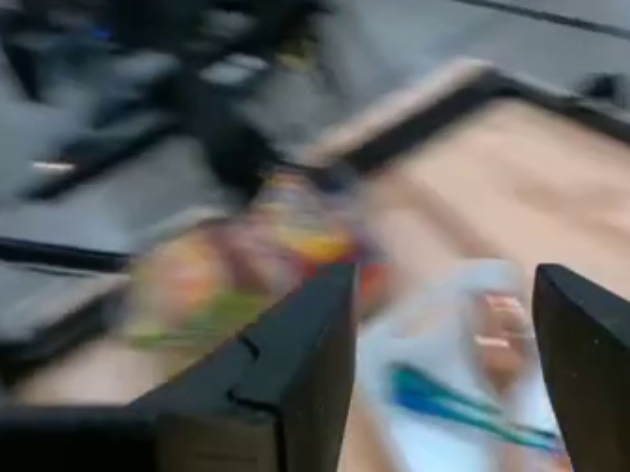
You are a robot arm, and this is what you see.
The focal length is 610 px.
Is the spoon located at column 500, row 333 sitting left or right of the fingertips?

right

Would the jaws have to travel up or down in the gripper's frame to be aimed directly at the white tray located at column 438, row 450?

down

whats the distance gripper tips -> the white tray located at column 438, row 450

roughly 380 mm

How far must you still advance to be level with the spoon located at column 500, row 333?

roughly 304 mm

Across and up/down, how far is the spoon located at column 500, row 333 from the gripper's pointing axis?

72 mm right, then 217 mm down

